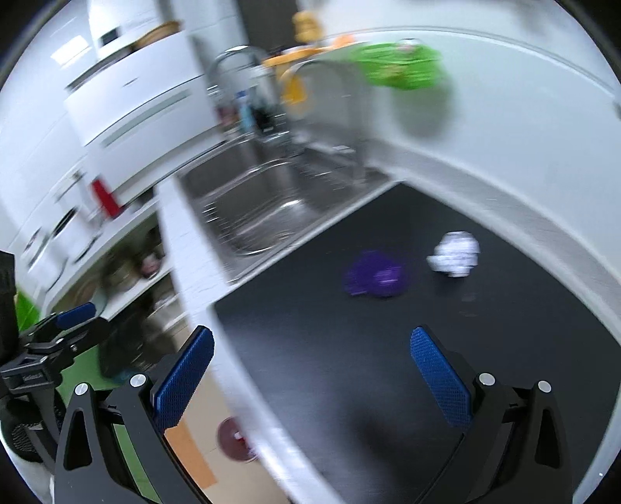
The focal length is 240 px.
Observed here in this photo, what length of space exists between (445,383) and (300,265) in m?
0.306

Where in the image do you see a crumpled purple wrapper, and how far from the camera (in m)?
[374,275], 0.321 m

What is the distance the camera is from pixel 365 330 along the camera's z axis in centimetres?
27.9

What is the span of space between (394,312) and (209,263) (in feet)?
1.077

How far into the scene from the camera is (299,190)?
67.5cm

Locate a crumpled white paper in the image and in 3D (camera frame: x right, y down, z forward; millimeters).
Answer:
[454,254], at (189, -11, 276)

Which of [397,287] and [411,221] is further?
[411,221]

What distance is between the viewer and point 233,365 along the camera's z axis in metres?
0.280

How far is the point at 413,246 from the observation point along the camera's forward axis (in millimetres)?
348

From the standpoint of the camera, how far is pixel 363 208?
429mm

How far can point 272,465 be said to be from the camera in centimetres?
19.0

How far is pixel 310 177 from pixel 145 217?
763 mm

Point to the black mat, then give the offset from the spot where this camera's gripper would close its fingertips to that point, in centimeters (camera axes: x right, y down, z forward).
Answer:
(310, 317), offset (-0.3, 3.5, 17.7)

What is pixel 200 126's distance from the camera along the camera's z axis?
2.557ft

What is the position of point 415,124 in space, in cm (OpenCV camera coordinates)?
(21.4, -28.9, 40.1)

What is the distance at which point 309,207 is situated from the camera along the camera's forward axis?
680 millimetres

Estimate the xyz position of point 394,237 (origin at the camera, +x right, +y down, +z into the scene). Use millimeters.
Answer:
(133, -42, 368)

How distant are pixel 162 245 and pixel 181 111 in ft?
2.344

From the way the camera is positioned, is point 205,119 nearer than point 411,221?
No

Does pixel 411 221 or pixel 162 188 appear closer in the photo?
pixel 411 221
